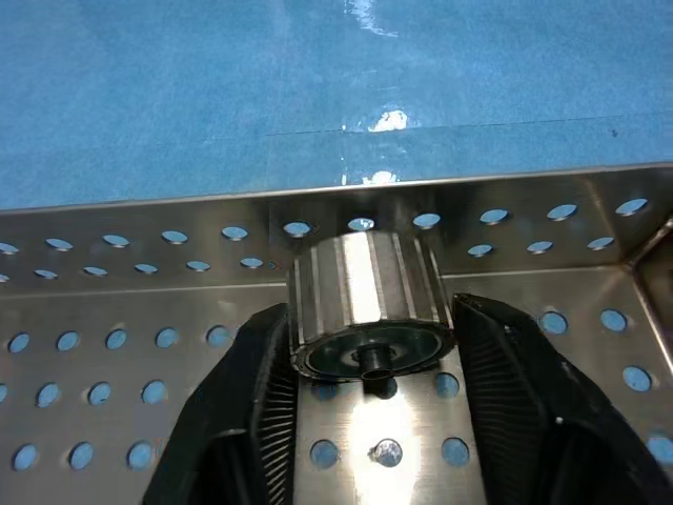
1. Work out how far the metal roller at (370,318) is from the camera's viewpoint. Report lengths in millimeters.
84 mm
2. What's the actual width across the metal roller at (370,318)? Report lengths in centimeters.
3 cm
